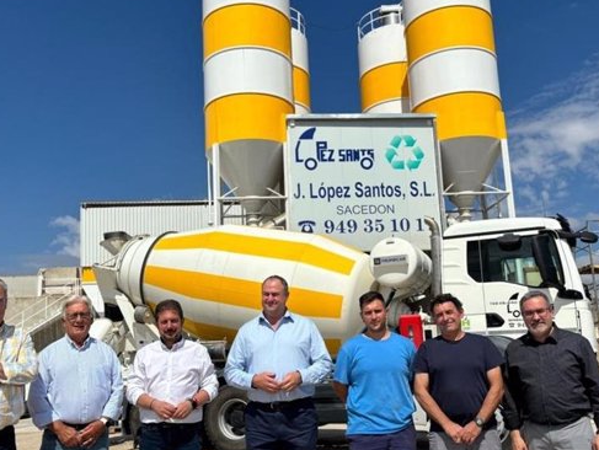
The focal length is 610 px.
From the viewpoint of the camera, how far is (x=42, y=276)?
93.7ft

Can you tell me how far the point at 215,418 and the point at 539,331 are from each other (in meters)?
6.09

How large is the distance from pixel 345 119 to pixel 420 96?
3641mm

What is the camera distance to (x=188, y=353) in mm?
4490

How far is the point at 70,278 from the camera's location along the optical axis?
1129 inches

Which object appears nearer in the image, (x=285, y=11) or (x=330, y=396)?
(x=330, y=396)

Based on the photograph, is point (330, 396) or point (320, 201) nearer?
point (330, 396)

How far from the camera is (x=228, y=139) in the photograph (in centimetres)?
1334

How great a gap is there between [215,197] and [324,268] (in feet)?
17.1

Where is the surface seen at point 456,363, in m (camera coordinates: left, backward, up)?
(-1.10, -4.22, -0.97)

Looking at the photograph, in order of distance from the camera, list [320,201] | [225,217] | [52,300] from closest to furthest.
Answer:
[320,201], [225,217], [52,300]

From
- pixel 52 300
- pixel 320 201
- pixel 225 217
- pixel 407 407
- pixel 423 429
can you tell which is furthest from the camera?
pixel 52 300

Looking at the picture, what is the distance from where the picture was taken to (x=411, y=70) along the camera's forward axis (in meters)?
14.7

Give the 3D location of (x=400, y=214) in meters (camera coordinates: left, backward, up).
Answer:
(-1.85, -11.17, 0.19)

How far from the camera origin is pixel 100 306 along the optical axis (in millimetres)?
10964

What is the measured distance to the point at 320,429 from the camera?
1088cm

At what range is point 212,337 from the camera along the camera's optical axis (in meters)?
9.46

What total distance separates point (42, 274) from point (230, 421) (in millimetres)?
22461

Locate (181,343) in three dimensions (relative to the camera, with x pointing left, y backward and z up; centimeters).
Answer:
(89, -455, -90)

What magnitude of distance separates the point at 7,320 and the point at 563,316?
76.7ft

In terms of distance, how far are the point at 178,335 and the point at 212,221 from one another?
358 inches

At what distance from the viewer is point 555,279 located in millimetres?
8620

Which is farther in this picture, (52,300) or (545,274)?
(52,300)
